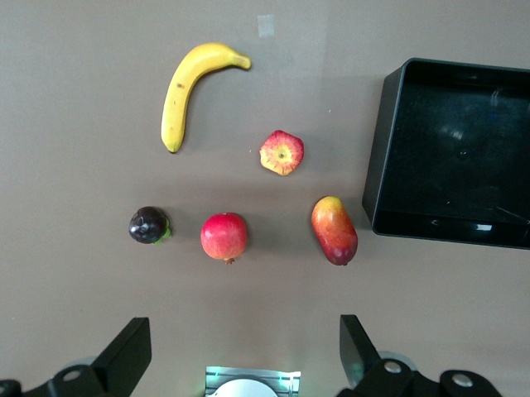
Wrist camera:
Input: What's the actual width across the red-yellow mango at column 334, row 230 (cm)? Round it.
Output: Probably around 6 cm.
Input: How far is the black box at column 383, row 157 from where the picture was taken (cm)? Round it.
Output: It's about 46 cm away.
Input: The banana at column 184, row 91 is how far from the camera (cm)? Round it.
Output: Looks like 48 cm.
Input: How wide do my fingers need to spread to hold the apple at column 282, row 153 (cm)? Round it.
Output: 6 cm, roughly.
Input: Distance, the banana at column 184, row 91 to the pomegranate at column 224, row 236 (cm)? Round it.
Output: Somewhere around 23 cm.
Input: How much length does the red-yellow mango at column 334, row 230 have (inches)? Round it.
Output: Maybe 4 in.
